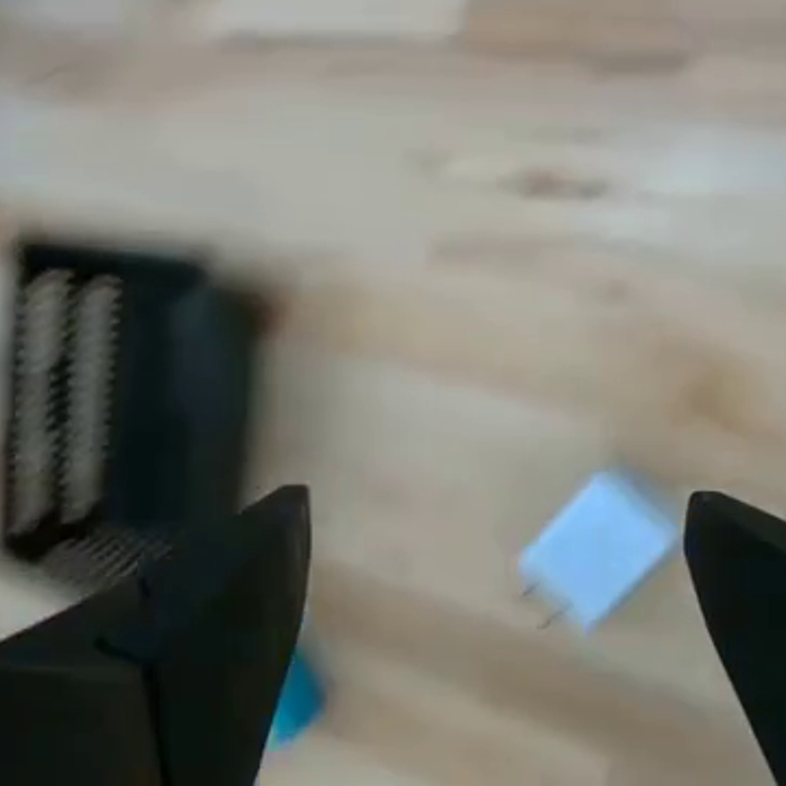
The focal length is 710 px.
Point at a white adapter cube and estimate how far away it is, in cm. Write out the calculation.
Pixel: (612, 533)
Edges: (559, 513), (636, 584)
Size in the image = sqrt((636 - 559)^2 + (584 - 513)^2) = 105 px
Real size ≈ 3.5 cm
Distance = focal length * real size / size in the image = 710 * 3.5 / 105 = 23.7 cm
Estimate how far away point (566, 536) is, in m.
0.248
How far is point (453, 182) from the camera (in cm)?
28.0
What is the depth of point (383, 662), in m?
0.306
